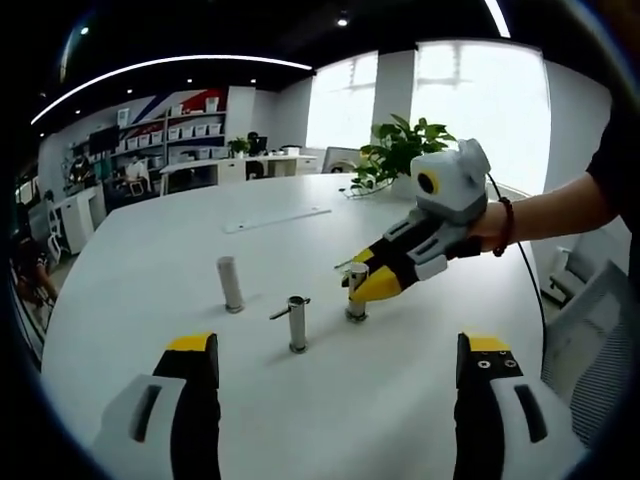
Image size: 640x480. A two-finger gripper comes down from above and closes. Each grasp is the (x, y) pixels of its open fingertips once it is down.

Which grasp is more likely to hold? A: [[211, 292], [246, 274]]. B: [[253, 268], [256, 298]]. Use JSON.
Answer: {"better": "A", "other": "misses"}

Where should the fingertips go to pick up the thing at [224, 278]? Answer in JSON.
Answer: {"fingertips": [[212, 287], [247, 280]]}

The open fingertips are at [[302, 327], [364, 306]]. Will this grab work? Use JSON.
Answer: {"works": false, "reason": "finger_hits_object"}

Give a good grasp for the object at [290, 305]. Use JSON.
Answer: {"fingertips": [[251, 336], [323, 318]]}

